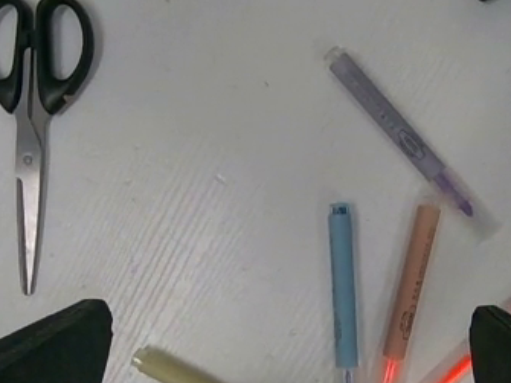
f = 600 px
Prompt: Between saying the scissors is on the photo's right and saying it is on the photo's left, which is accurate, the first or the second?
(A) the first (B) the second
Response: (B)

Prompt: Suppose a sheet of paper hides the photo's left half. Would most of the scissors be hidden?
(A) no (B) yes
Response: (B)

